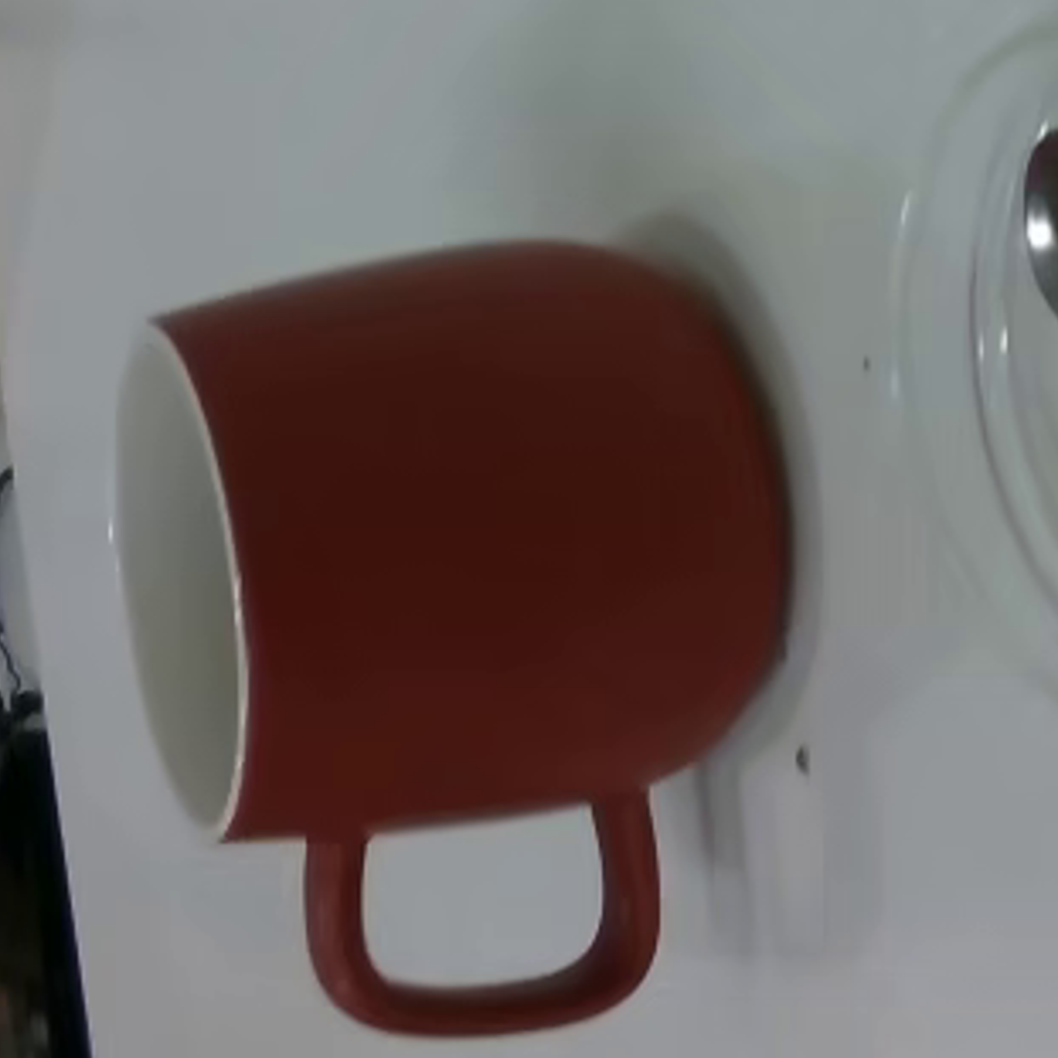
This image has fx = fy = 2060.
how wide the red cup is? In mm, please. About 106 millimetres
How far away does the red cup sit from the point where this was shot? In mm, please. About 289 millimetres
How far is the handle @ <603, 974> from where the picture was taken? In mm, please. About 334 millimetres
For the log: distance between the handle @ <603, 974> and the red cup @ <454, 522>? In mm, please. About 90 millimetres
